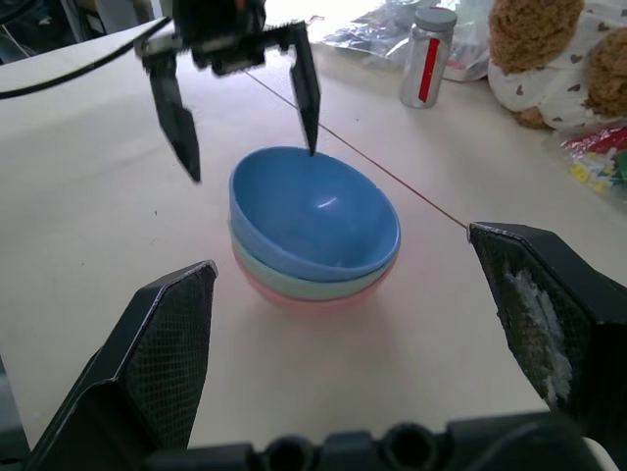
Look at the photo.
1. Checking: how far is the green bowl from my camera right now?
Approx. 23.5cm
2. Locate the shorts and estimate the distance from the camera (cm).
No shorts in this image
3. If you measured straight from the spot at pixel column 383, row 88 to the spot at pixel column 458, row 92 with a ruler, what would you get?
Approx. 10.8cm
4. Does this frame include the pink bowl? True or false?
True
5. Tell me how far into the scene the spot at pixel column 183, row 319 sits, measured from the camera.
Approx. 8.0cm
